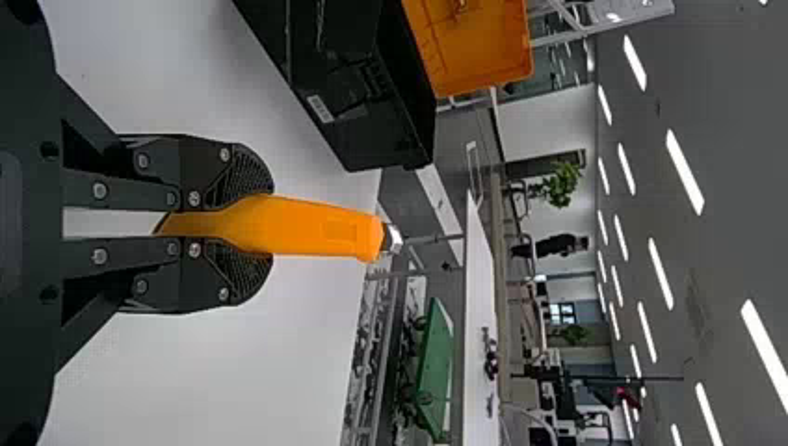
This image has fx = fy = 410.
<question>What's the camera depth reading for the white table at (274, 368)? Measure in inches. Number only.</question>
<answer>17.8</answer>
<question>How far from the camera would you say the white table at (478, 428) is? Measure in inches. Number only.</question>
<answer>53.0</answer>
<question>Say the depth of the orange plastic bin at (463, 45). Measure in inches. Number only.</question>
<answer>27.6</answer>
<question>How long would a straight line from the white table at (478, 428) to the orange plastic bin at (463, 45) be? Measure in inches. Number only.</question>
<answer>47.3</answer>
